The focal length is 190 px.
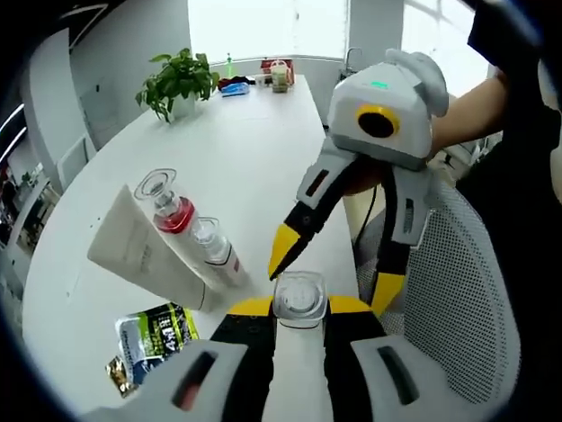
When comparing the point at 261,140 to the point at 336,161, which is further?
the point at 261,140

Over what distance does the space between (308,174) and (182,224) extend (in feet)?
0.400

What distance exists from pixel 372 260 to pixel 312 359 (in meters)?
0.171

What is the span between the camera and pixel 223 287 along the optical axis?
241mm

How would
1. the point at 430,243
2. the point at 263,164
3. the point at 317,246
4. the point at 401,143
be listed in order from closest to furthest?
the point at 401,143, the point at 430,243, the point at 317,246, the point at 263,164

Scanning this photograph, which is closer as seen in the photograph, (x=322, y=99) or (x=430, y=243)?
(x=430, y=243)

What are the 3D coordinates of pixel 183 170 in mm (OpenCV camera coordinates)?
(-245, -101, 428)

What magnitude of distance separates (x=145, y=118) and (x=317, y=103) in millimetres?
1847

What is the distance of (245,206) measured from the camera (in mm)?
340

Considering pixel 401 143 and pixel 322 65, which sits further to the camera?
pixel 322 65

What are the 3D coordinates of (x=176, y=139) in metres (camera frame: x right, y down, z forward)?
(-0.365, -0.246, 0.558)

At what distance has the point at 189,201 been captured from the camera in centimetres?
17.2

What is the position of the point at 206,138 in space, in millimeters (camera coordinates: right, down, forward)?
(-237, -229, 536)

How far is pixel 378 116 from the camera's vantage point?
8.6 centimetres

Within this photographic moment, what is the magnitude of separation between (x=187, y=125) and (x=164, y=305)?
2.202 ft

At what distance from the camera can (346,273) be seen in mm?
250

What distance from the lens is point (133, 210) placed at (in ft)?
0.361

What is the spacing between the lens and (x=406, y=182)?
4.66 inches

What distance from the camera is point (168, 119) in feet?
2.185

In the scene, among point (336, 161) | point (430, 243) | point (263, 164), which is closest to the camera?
point (336, 161)

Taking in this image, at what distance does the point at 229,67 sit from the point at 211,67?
2.616ft

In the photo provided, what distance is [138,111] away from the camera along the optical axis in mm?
1887

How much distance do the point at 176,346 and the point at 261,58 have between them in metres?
2.396
